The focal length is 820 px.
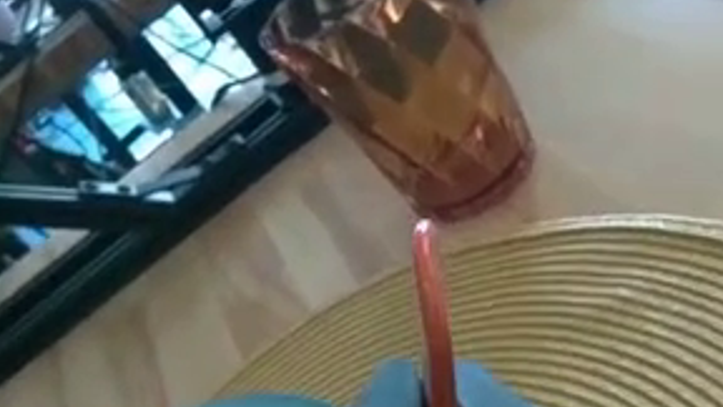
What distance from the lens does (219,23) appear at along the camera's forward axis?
512 mm

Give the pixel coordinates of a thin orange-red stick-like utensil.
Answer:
(435,350)

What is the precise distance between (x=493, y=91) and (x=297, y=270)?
14.0cm

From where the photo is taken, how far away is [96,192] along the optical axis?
506 mm

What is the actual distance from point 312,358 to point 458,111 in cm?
12.2

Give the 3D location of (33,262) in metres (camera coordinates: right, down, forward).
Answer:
(-0.251, 0.046, 0.627)

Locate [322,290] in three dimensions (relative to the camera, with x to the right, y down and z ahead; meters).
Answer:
(-0.019, 0.042, 0.396)

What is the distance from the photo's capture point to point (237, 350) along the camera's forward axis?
0.398 meters

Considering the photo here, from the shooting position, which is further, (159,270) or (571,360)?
(159,270)

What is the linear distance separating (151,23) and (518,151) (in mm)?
1210

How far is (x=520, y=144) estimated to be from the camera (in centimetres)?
36.9

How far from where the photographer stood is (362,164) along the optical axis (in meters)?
0.466

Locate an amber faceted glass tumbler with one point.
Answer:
(405,61)

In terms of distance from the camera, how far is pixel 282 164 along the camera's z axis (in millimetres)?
532

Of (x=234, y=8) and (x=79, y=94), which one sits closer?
(x=234, y=8)

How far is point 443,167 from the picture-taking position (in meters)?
0.356

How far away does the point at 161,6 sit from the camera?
4.804ft

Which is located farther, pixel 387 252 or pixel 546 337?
pixel 387 252

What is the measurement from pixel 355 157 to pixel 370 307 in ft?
0.466
